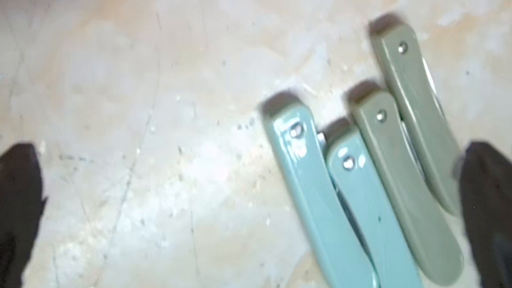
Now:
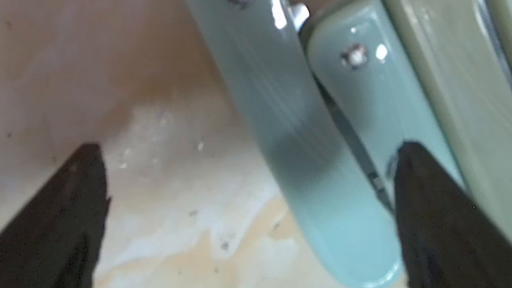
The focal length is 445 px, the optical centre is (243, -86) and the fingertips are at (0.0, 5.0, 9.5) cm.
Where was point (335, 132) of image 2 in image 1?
[339, 207]
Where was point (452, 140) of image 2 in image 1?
[397, 212]
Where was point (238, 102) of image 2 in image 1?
[292, 190]
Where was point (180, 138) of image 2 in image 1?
[258, 216]
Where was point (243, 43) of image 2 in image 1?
[295, 156]
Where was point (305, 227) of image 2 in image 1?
[325, 267]
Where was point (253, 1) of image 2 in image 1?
[300, 133]
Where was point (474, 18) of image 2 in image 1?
[403, 141]
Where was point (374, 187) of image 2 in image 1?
[360, 240]
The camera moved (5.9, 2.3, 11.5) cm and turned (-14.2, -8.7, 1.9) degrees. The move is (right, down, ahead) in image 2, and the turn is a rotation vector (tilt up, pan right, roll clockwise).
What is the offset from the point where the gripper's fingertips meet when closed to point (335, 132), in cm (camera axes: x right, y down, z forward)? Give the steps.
In image 1: (339, 207)
Lens distortion: small
Without the rotation = (339, 207) rotated by (14.2, 8.7, -1.9) degrees = (404, 73)
Disparity in x = 404 - 335 = 69 px
Pixels from centre = 404 - 243 = 161 px
Depth = (focal length * move right - pixels from centre * move ahead) / disparity = (445 * 5.9 - 161 * 11.5) / 69 = (2625.5 - 1851.5) / 69 = 774 / 69 = 11.2 cm
Right of the camera: about 2.3 cm
Down from the camera: about 5.2 cm
Offset = (right, down, depth) - fingertips = (2.3, 5.2, 11.2) - (0.0, 5.0, 9.5) = (2.3, 0.2, 1.7) cm
Between the fingers? no
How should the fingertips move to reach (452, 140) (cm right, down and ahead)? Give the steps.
In image 1: (397, 212)
Lens distortion: small, but non-square pixels can throw off triangulation
Depth: about 11.1 cm
Right of the camera: about 5.2 cm
Down from the camera: about 5.3 cm
Offset = (right, down, depth) - fingertips = (5.2, 5.3, 11.1) - (0.0, 5.0, 9.5) = (5.2, 0.3, 1.6) cm
Between the fingers? no
